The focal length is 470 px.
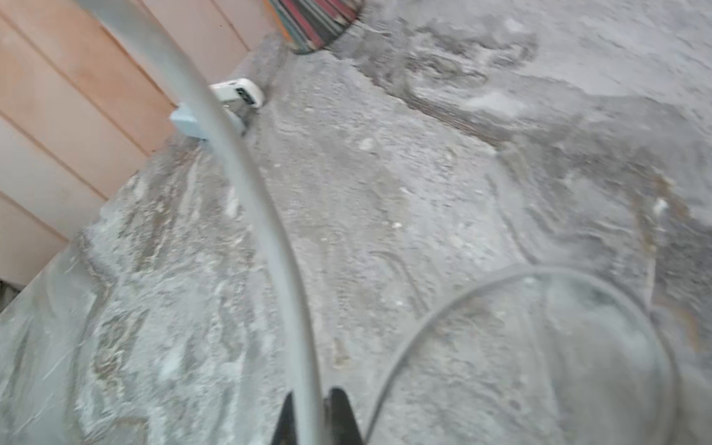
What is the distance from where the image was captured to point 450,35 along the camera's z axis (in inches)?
12.51

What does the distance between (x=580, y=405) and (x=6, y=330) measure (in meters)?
0.47

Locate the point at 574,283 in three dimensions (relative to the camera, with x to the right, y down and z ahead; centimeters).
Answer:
(8.1, 2.0, 19.0)

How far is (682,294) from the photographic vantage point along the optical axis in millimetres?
171

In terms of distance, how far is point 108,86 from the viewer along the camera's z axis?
0.51m

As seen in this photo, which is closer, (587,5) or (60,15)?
(587,5)

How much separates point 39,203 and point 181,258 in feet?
1.00

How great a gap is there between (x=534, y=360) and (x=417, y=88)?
178 millimetres

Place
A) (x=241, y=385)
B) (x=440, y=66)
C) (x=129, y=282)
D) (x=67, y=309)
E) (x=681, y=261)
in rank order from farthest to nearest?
(x=67, y=309) → (x=129, y=282) → (x=440, y=66) → (x=241, y=385) → (x=681, y=261)

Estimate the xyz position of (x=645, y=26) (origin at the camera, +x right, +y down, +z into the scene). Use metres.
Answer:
(0.145, -0.094, 0.237)

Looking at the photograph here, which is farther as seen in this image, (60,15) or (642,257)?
(60,15)

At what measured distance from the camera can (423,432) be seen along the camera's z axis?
0.620ft

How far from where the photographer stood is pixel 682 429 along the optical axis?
0.15 meters

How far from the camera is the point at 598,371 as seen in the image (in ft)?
0.56

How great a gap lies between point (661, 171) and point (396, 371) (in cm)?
13.0

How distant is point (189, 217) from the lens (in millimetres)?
361

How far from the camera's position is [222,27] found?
556mm

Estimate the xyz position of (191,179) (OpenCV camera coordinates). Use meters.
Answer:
(-0.146, -0.036, 0.395)

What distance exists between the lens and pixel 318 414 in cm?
7.9

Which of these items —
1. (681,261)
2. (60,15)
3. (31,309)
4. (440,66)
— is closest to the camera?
(681,261)

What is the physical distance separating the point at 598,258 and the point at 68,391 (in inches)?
12.85

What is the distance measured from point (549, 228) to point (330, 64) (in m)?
0.24

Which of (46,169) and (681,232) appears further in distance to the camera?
(46,169)
